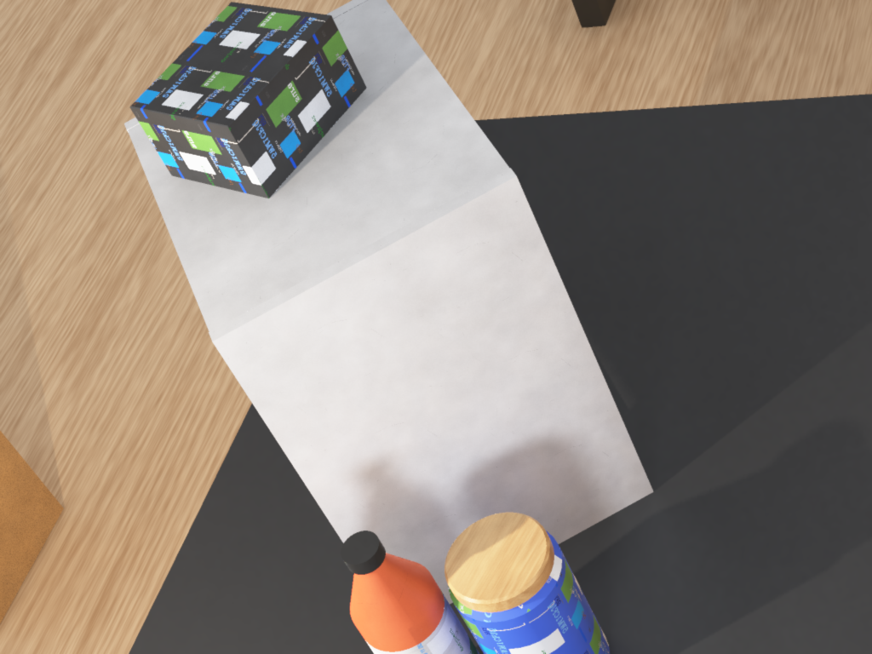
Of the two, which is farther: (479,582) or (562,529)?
(562,529)

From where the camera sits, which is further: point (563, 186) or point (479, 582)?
point (563, 186)

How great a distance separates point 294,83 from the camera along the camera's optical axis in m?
1.286

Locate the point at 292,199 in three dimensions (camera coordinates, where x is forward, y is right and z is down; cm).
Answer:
(128.1, -10.8, -9.6)

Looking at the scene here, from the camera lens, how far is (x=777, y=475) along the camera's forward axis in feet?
4.621

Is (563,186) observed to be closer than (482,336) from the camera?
No

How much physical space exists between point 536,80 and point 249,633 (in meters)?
1.683

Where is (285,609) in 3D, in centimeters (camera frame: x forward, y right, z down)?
(150.0, -13.3, 24.9)

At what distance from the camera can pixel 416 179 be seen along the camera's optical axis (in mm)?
1243

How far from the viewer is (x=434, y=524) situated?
4.517 feet

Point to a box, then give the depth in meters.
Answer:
(249,98), 1.259 meters

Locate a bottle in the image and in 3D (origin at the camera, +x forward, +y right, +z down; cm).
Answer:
[399, 603], at (124.0, -2.6, 20.2)

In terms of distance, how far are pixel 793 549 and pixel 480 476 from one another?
0.837 feet

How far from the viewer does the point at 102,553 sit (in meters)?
2.551

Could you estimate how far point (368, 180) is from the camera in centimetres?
126.4

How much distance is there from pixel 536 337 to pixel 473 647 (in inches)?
9.73

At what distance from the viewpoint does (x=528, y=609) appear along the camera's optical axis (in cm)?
123.5

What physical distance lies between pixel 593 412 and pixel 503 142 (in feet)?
1.838

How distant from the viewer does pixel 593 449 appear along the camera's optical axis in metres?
1.389
